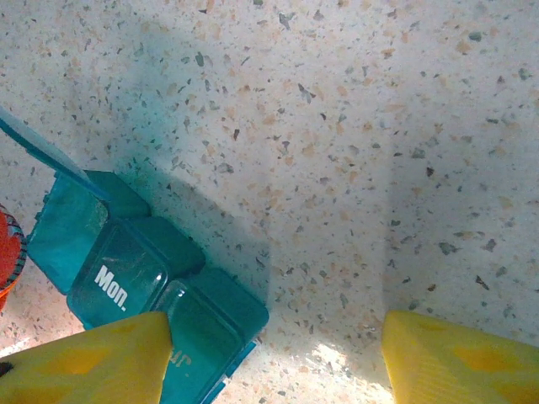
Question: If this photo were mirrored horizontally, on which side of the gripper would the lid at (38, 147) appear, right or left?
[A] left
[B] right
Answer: [B]

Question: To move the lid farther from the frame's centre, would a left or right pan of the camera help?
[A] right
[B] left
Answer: [A]

